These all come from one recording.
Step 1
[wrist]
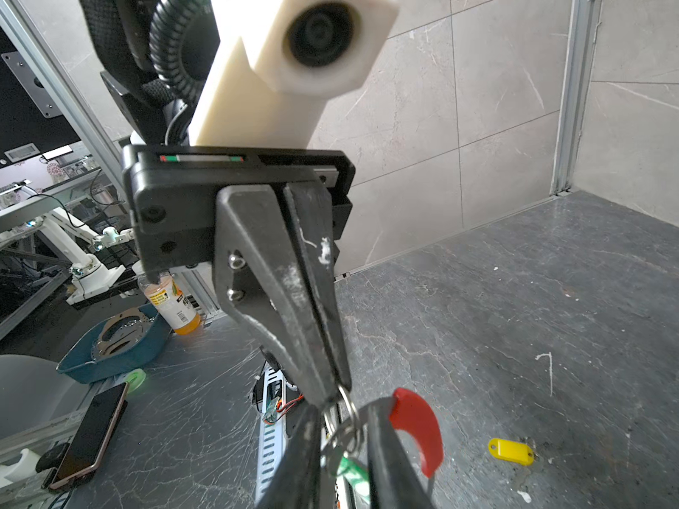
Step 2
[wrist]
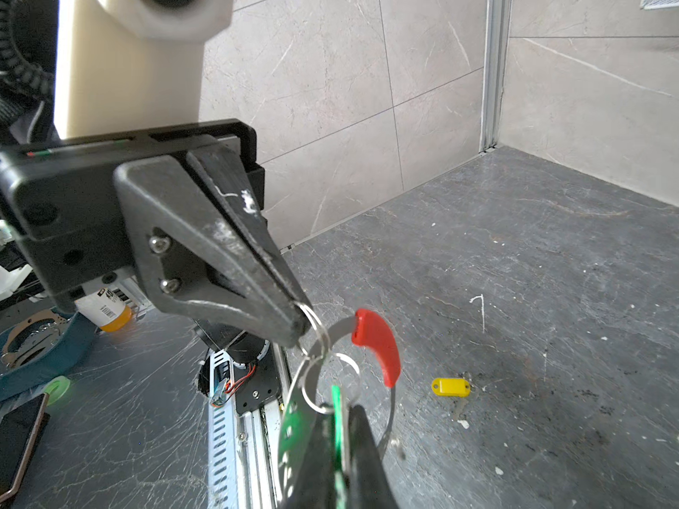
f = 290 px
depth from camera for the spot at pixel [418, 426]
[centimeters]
35.9
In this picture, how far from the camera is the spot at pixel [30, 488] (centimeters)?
44.5
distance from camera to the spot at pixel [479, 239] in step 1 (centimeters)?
69.0
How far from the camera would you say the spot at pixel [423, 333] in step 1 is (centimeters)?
52.5
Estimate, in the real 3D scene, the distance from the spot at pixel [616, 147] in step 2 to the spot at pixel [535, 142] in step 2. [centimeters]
18.2
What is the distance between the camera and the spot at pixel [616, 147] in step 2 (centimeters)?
55.6
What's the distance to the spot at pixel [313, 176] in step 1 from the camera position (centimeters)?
12.5
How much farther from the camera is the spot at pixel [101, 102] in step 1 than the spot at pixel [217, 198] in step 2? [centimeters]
45.1
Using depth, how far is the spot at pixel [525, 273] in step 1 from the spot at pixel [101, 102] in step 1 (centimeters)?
88.9
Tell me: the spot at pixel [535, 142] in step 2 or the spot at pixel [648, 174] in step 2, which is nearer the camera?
spot at pixel [648, 174] in step 2
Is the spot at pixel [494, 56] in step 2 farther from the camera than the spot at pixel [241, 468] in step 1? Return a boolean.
true
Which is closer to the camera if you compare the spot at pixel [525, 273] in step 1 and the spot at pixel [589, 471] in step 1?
spot at pixel [589, 471] in step 1
